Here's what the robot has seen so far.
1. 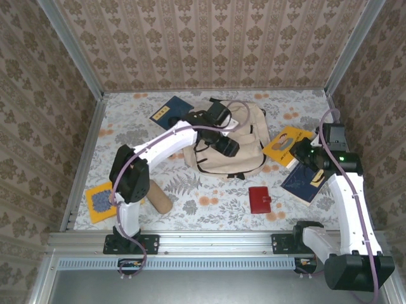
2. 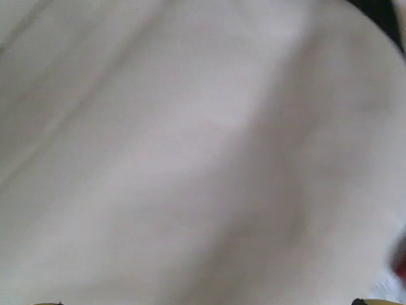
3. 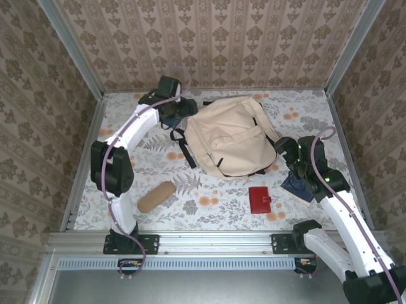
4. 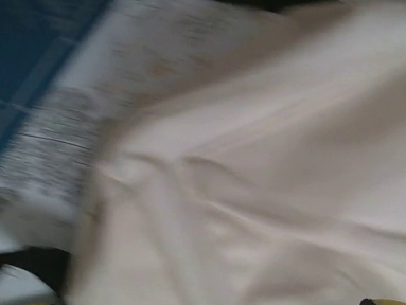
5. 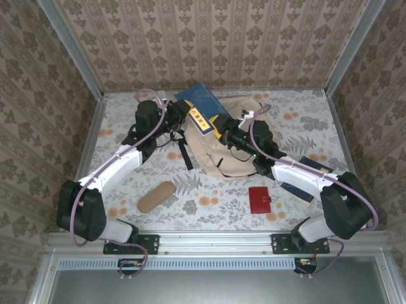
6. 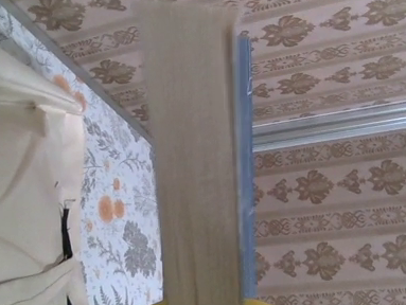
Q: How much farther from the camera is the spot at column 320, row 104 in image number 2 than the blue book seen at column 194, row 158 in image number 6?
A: 5.6 in
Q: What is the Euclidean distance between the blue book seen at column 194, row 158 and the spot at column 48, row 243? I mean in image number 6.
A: 14.4 in
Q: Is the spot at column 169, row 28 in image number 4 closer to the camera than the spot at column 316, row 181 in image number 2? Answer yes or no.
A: no
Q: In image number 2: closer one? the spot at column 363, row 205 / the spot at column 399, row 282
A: the spot at column 363, row 205
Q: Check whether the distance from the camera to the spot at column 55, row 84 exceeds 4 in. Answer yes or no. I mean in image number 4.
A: yes
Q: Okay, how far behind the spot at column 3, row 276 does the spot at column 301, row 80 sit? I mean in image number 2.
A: 1.5 in
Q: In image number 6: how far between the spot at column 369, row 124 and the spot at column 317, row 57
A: 8.9 in
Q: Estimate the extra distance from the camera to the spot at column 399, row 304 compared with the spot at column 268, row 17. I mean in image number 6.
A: 4.6 in
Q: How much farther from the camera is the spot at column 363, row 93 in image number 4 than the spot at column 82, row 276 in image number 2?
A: 2.8 in
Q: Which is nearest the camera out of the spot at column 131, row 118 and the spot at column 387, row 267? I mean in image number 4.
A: the spot at column 131, row 118
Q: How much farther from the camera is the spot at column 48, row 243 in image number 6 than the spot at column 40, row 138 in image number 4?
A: 5.6 in
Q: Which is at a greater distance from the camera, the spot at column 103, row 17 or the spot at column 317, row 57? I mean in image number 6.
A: the spot at column 317, row 57
